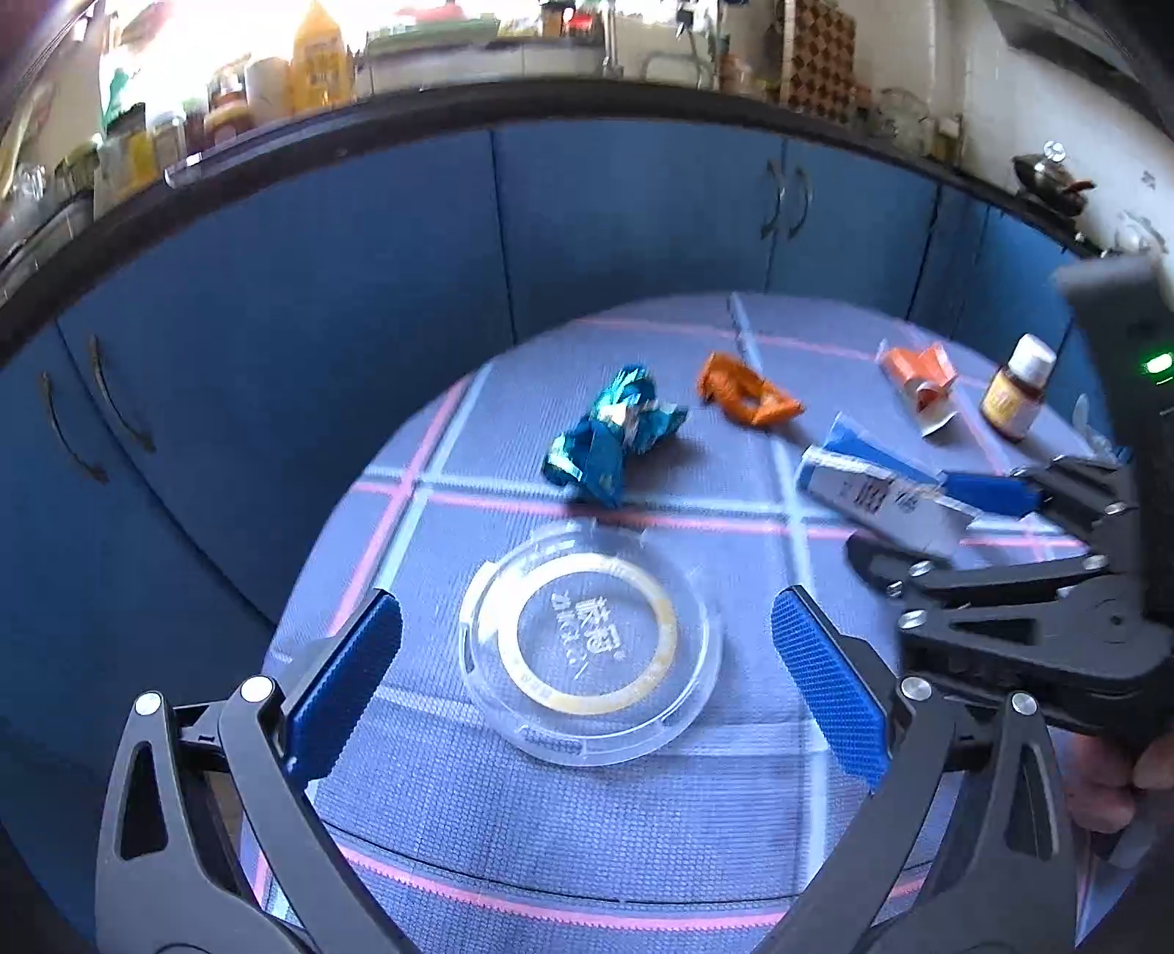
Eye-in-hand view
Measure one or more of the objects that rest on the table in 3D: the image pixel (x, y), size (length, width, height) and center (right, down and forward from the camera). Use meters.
teal foil wrapper: [626, 417]; [0.067, 0.033, 0.031]; [0.013, -0.013, 0.187] m

